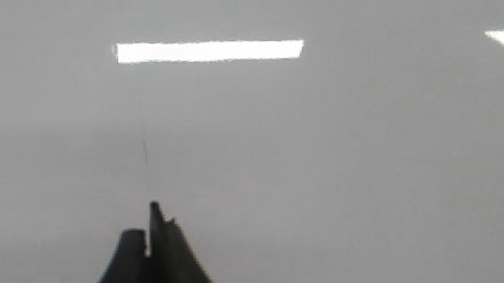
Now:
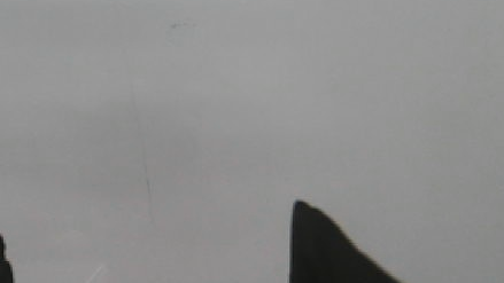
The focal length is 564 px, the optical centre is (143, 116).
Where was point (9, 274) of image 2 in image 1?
on the gripper
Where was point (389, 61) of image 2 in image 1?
[391, 11]
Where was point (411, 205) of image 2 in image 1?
[428, 168]
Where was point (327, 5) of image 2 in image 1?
out of view
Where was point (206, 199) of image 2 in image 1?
[206, 164]
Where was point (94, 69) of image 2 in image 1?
[89, 22]
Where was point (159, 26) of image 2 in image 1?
out of view
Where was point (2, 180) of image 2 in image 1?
out of view
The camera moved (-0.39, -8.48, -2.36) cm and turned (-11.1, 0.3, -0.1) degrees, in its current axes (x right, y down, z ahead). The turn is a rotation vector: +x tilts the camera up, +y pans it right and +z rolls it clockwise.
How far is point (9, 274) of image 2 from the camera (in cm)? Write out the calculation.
Match in image 1: it moves with the camera, so can't triangulate
Estimated depth: about 11.3 cm
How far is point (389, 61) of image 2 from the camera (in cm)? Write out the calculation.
Match in image 1: (391, 11)
Lens distortion: small
Corrected for the turn = (391, 11) rotated by (11.1, -0.3, 0.1) degrees = (402, -107)
Disparity in y = -107 - 61 = -168 px
Pixels from centre = -107 - 116 = -223 px
Depth = (focal length * move down - pixels from centre * move ahead) / disparity = (564 * (-8.48) - (-223) * (-2.36)) / (-168) = (-4782.72 - 526.28) / (-168) = -5309 / (-168) = 31.6 cm
